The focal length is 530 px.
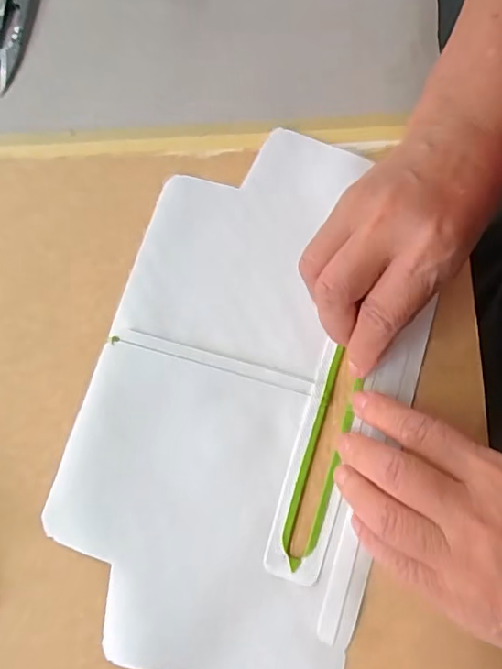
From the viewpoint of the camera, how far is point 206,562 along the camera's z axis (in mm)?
285

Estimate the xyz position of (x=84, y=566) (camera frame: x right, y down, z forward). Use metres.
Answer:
(-0.086, 0.121, 0.294)

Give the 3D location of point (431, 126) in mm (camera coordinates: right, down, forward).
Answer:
(94, -108, 267)

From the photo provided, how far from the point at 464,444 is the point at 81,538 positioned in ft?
0.666

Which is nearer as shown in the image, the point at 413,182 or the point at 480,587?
the point at 480,587

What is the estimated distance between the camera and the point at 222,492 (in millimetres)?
291

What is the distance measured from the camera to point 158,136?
0.333 m

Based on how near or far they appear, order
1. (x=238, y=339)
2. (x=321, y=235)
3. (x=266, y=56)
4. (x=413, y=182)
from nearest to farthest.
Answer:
(x=413, y=182), (x=321, y=235), (x=238, y=339), (x=266, y=56)

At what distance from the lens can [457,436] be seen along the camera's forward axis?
0.241m

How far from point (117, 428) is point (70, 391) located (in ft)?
0.116

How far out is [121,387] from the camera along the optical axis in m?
0.307

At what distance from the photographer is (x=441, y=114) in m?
0.266

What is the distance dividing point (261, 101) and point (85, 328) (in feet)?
0.578

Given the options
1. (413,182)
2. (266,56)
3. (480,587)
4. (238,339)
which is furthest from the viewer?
(266,56)

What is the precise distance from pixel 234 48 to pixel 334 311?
0.657 feet

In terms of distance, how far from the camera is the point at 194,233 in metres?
0.318

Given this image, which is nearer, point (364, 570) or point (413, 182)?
point (413, 182)

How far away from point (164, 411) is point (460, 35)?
25.6cm

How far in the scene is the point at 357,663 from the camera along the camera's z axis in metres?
0.272

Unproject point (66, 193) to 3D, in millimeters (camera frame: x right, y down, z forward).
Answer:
(-112, -86, 333)

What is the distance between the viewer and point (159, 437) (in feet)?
0.982

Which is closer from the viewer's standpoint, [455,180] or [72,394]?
[455,180]
